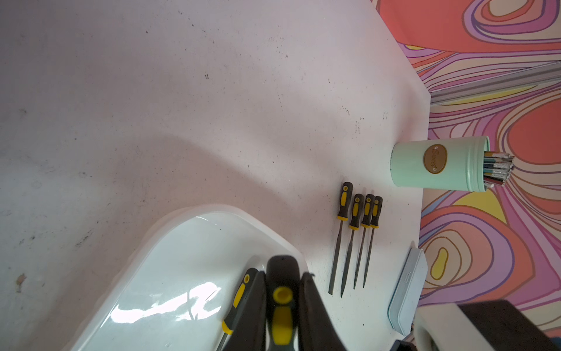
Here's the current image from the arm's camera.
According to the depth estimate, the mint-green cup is 15.3 inches from the camera.
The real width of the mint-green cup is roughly 3.8 inches.
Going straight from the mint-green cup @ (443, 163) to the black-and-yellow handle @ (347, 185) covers 8.7 inches.
